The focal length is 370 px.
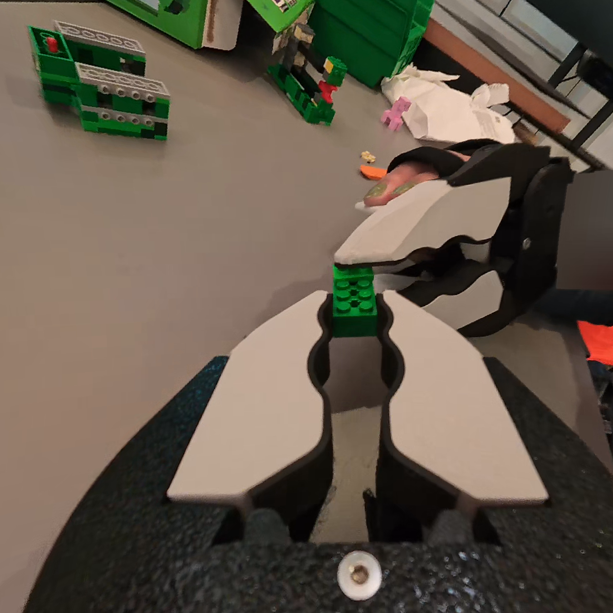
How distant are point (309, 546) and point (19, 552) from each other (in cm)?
11.7

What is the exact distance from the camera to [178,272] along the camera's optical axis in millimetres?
212

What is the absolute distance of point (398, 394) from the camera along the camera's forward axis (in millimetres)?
81

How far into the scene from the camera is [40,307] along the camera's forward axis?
0.173m

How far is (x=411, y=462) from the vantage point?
2.57 inches

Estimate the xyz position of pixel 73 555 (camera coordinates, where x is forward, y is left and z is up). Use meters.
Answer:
(0.059, 0.034, -0.038)

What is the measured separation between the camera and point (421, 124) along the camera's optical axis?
0.485 m

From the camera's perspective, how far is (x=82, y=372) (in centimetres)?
16.2

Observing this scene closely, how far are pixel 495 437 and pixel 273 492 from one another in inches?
1.75

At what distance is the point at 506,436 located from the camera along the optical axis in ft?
0.223

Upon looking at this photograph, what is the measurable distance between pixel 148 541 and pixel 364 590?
3.4 cm

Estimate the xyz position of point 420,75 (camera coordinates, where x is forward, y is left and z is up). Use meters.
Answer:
(0.600, -0.195, 0.378)

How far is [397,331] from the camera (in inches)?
3.98

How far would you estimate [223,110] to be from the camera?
0.345 metres

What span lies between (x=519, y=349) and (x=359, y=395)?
0.175 m

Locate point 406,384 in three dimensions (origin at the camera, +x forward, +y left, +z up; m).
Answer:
(0.083, -0.025, -0.019)

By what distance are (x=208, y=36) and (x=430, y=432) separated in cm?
44.5
